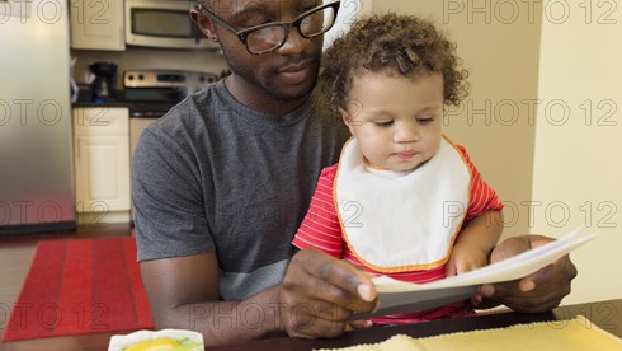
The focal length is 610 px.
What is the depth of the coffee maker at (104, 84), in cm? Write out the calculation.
Edge pixels: (103, 61), (103, 102)
Actual span: about 33.1 cm
Span in the image = 102 - 61 = 41 px
Depth = focal length * actual span / span in the image = 610 * 33.1 / 41 = 492.5 cm
